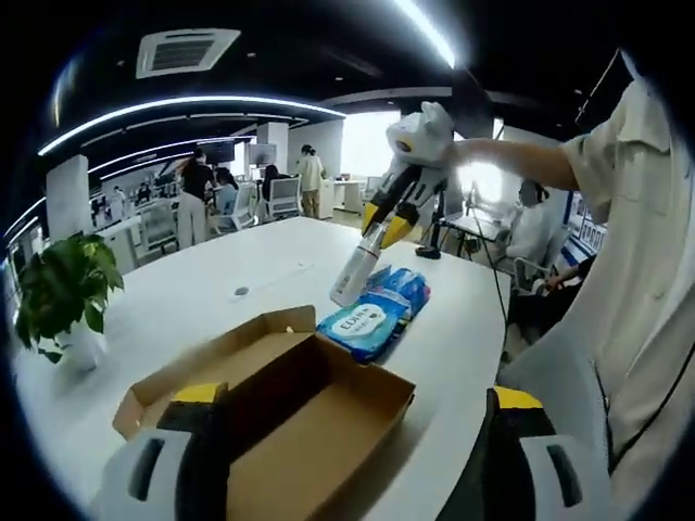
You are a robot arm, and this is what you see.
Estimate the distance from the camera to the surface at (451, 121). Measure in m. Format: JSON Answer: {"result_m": 0.21}
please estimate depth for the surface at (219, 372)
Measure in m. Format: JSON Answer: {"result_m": 0.28}
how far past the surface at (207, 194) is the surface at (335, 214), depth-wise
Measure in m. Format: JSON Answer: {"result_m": 2.46}
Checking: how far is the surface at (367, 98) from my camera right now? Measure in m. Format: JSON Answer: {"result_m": 3.41}
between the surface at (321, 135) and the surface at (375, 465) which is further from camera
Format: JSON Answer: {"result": "surface at (321, 135)"}
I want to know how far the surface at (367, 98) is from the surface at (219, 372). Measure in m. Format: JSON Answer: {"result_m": 4.93}
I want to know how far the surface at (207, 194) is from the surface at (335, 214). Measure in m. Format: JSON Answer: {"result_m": 2.83}
